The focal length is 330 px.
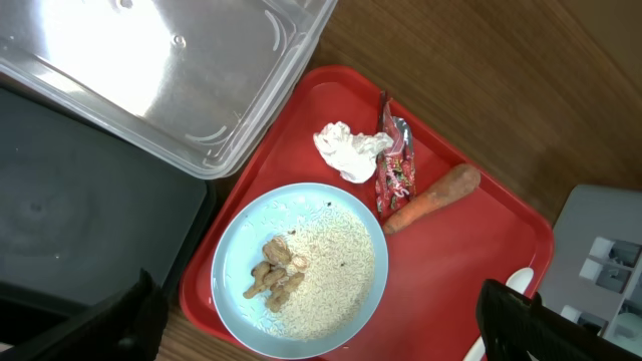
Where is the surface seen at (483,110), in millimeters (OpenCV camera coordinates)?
(204, -90, 408)

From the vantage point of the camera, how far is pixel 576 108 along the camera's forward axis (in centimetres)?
45.4

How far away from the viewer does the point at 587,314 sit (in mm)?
378

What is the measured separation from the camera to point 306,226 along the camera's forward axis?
344mm

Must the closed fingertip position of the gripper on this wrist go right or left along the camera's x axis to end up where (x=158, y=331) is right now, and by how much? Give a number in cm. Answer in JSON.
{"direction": "left", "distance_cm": 4.6}

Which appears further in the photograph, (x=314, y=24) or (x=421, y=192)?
(x=421, y=192)

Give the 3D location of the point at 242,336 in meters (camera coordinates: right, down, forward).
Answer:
(-0.079, 0.154, 0.323)

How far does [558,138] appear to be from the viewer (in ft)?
1.471

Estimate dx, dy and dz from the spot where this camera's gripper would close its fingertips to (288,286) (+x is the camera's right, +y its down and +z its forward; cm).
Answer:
(-3.3, 7.5, 24.3)

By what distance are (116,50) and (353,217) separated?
276 mm

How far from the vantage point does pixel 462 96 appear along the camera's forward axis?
39.9 cm

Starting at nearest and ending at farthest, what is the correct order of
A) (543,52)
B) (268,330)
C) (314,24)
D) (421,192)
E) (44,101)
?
(314,24) → (44,101) → (268,330) → (421,192) → (543,52)

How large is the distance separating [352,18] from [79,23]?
0.257 metres

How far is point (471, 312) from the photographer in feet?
1.388

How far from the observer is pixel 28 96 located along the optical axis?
10.67 inches

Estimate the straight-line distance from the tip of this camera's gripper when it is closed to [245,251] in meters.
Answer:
0.246

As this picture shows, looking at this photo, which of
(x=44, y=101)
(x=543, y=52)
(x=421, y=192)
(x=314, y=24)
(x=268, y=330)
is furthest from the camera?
(x=543, y=52)

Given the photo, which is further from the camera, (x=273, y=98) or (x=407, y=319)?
(x=407, y=319)

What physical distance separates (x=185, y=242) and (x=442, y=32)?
1.212 ft

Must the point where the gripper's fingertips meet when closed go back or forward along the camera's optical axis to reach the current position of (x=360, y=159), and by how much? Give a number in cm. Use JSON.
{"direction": "forward", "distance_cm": 23.5}

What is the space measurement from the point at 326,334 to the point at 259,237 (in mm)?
134

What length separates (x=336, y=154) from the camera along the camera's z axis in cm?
32.9

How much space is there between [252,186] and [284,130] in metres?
0.065

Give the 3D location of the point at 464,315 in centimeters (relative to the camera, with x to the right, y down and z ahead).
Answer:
(18.7, 17.4, 42.0)

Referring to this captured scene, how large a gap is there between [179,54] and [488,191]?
0.384m

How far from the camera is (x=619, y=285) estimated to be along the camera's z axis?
0.366 metres

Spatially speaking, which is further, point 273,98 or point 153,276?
point 153,276
